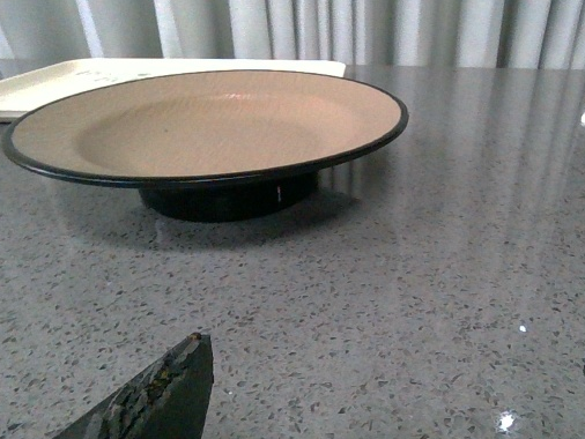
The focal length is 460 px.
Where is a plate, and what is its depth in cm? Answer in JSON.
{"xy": [207, 131], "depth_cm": 33.2}
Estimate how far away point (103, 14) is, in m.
0.680
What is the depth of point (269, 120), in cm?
34.2
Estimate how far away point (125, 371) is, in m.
0.161
